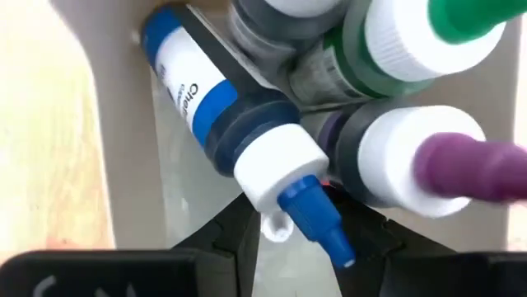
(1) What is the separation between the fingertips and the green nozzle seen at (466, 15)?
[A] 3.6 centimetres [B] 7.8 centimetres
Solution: B
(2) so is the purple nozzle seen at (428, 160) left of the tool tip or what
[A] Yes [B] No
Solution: B
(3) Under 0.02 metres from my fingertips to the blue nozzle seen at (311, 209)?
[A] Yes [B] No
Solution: B
